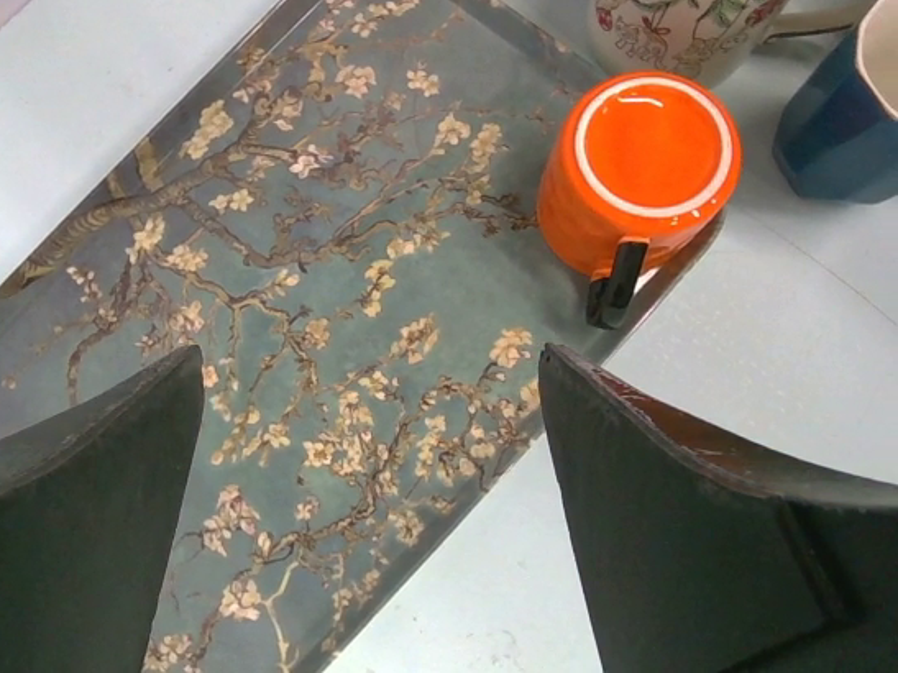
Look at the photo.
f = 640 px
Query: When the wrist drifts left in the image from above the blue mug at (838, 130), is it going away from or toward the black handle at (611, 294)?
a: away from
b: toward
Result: b
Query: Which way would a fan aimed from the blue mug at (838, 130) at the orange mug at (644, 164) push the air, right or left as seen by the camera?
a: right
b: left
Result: b
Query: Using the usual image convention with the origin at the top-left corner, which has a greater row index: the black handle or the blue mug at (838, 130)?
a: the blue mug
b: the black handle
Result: b
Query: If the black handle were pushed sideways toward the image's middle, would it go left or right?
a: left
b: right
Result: a
